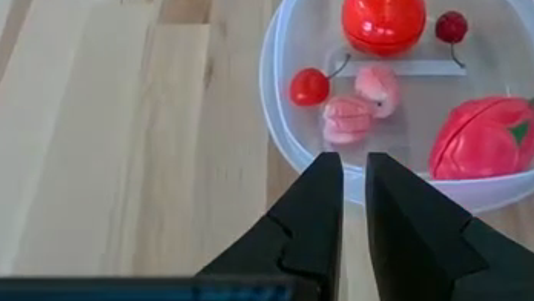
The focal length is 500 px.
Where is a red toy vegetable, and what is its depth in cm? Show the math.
Position in the image: (488, 138)
Edges: (487, 97), (487, 177)
Apparent size = 177 - 97 = 80 px
Actual size ≈ 4.4 cm
Distance from the camera = focal length × actual size / apparent size = 500 × 4.4 / 80 = 27.5 cm
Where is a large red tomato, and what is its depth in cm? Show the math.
Position in the image: (382, 3)
Edges: (342, 15), (425, 15)
Apparent size = 425 - 342 = 83 px
Actual size ≈ 5.2 cm
Distance from the camera = focal length × actual size / apparent size = 500 × 5.2 / 83 = 31.3 cm
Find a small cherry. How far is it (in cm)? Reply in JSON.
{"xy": [451, 23], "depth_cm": 33.8}
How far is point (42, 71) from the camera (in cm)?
33.9
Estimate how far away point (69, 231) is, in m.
0.280
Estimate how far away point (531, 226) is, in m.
0.289
